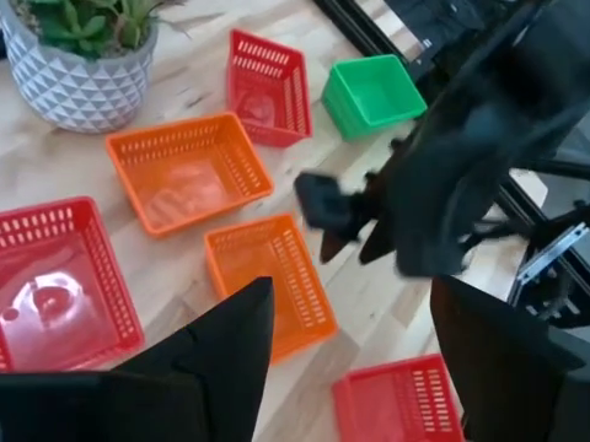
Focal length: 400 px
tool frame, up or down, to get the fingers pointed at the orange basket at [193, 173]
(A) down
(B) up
(A) down
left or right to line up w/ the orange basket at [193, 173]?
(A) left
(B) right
(A) left
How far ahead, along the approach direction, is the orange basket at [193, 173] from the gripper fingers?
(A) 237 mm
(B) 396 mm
(B) 396 mm
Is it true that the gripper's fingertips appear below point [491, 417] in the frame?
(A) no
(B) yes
(A) no
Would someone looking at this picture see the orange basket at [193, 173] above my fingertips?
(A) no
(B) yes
(B) yes
